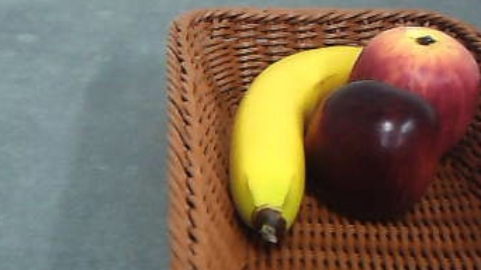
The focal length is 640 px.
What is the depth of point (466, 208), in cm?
33.2
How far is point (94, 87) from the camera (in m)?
0.463
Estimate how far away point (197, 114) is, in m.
0.314
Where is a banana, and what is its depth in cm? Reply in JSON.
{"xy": [287, 92], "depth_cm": 34.7}
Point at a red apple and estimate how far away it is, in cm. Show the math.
Location: (421, 61)
Opposite edges: (376, 37), (473, 117)
Span in pixels = √((473 − 376)² + (117 − 37)²) = 126 px
Real span ≈ 6.7 cm
Distance = focal length × real span / span in pixels = 640 × 6.7 / 126 = 34.0 cm
